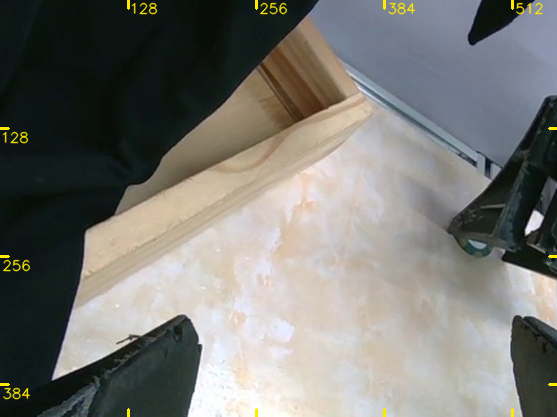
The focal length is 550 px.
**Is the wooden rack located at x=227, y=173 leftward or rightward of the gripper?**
Left

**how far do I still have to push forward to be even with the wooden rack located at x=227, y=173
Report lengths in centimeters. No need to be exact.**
About 11 centimetres

